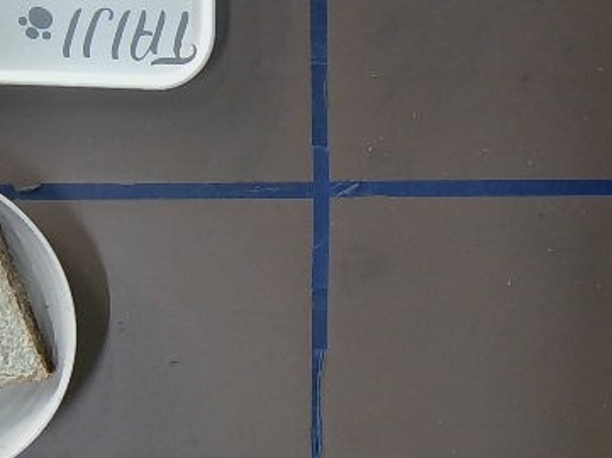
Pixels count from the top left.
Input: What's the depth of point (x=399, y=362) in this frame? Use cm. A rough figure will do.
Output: ~50 cm
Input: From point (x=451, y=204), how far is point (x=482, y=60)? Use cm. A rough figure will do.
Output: ~9 cm
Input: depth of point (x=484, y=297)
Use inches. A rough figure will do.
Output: ~20 in
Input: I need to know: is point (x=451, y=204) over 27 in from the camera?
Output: no
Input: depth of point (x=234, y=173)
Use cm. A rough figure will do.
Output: ~49 cm
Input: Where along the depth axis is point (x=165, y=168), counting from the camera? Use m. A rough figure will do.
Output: ~0.49 m
